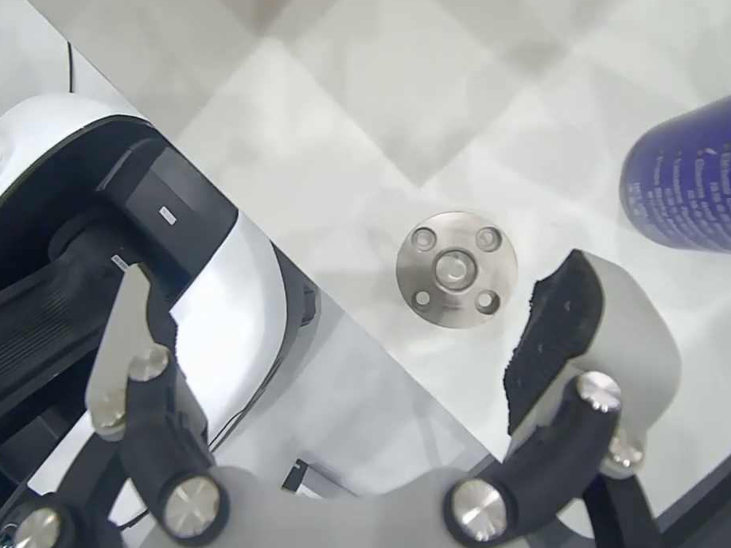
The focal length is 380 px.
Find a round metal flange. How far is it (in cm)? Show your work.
Pixel: (456, 262)
Endpoints: (405, 239), (506, 300)
Size in pixels = sqrt((506 - 405)**2 + (300 - 239)**2) = 118 px
Real size ~ 6.0 cm
Depth = focal length * real size / size in pixels = 380 * 6.0 / 118 = 19.3 cm
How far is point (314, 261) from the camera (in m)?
0.214
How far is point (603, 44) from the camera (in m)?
0.182
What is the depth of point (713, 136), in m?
0.125
